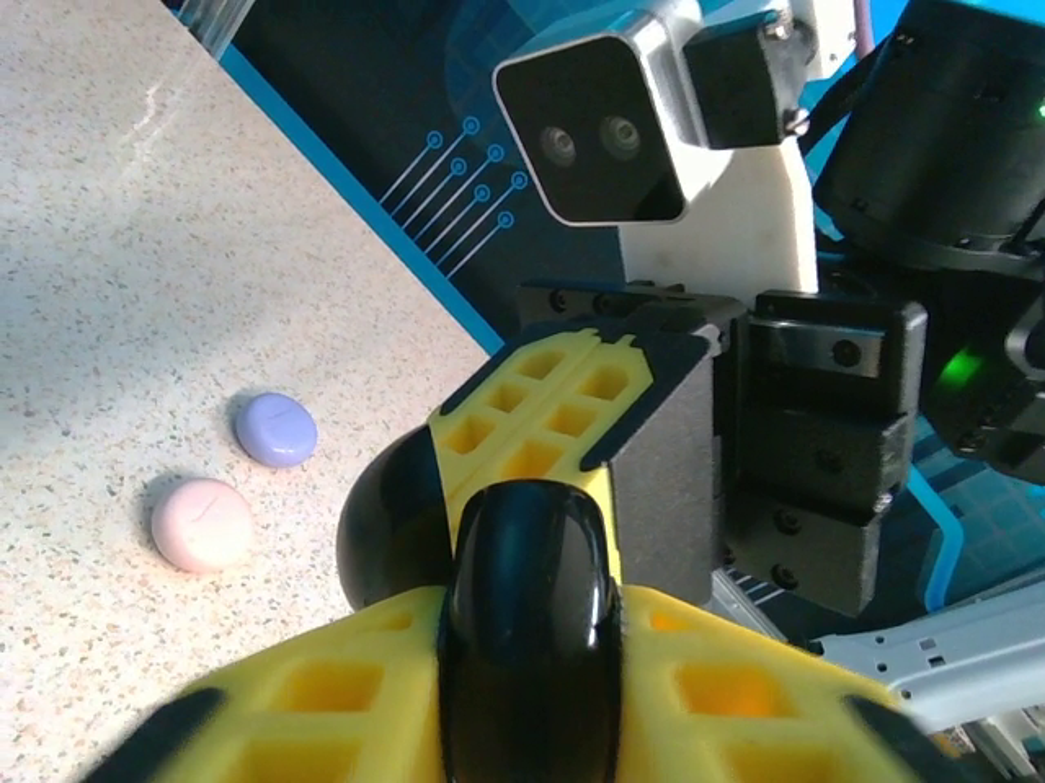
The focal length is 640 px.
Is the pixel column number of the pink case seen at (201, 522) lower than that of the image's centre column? Yes.
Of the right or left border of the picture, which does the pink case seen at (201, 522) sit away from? Right.
